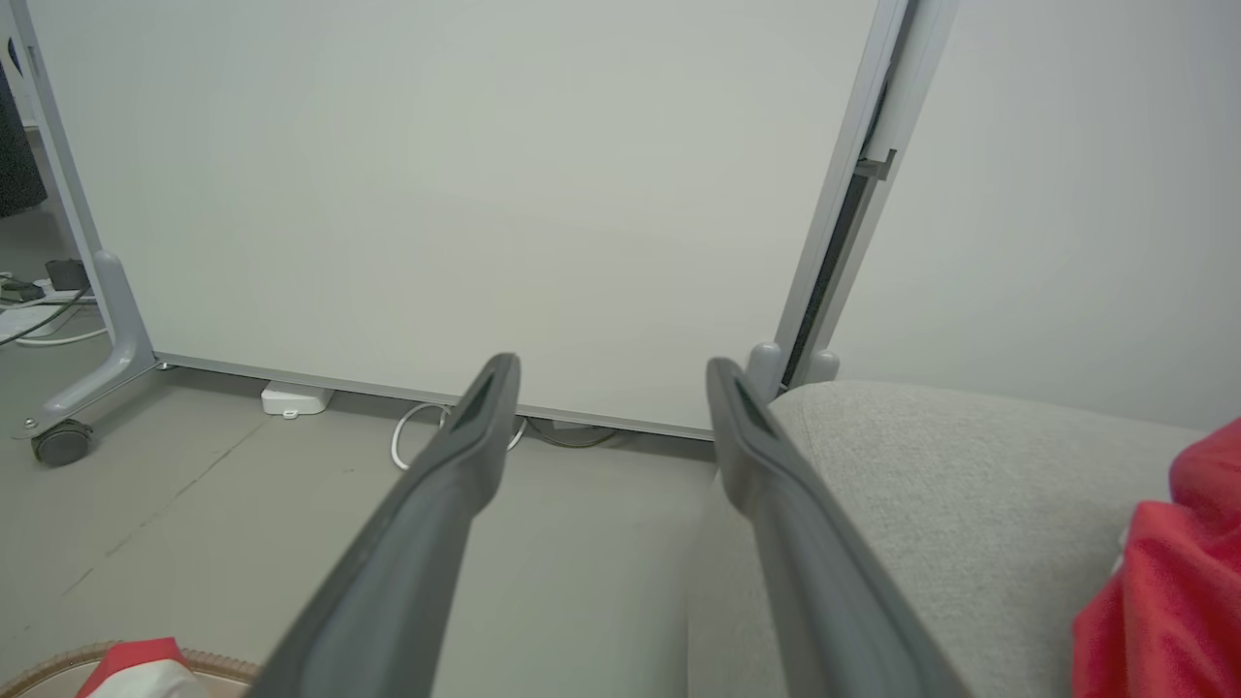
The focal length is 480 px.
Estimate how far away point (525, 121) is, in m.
0.534
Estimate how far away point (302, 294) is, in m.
0.661
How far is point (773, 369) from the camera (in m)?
0.663
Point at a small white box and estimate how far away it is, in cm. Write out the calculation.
Position in the image: (291, 398)
Opposite edges: (261, 396), (327, 406)
Apparent size = √((327 − 261)² + (406 − 396)²) = 67 px
Real size ≈ 10.1 cm
Depth = focal length × real size / apparent size = 480 × 10.1 / 67 = 72.4 cm
